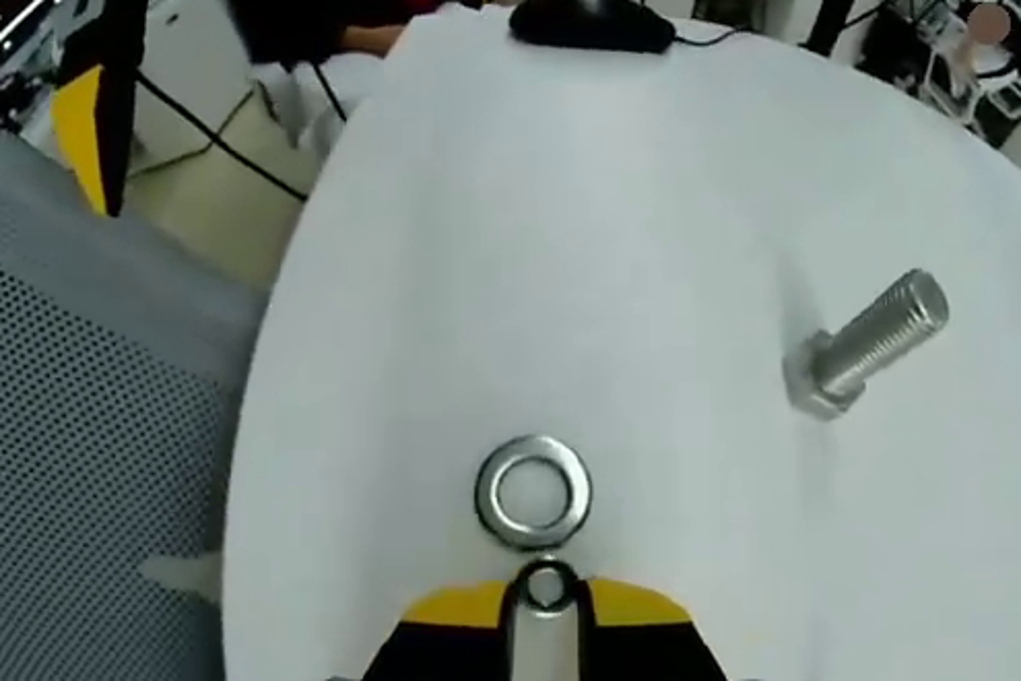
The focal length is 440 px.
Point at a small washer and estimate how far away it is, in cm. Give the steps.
Location: (527, 448)
Endpoints: (475, 493), (590, 493)
Apparent size = 590 - 475 = 115 px
Physical size ≈ 3.6 cm
Distance from the camera = focal length × physical size / apparent size = 440 × 3.6 / 115 = 13.8 cm
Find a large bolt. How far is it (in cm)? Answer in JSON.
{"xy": [826, 370], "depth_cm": 12.4}
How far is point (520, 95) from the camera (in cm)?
20.2
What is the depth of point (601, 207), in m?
0.171
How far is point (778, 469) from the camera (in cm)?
13.2
